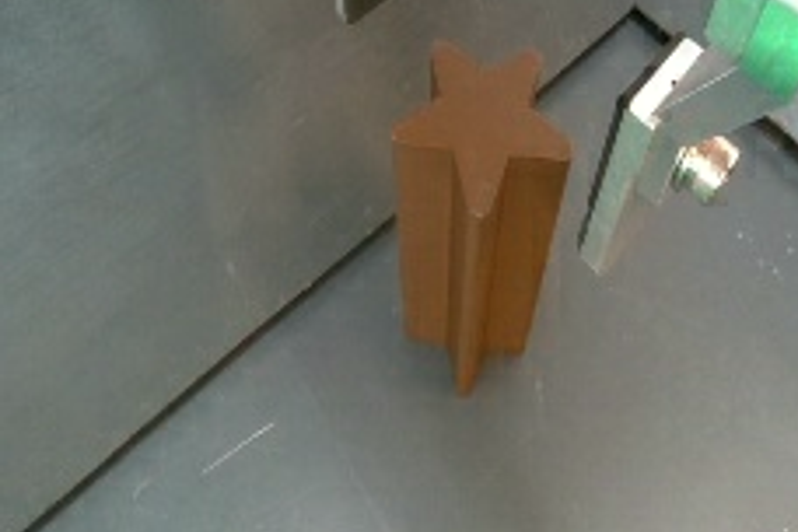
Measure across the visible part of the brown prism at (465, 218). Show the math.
Real size ≈ 5.1 cm
Endpoints: (400, 218), (554, 218)
Size in the image = 554 − 400 = 154 px
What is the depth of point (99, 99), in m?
0.202
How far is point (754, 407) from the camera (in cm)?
23.0
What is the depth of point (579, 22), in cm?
31.3
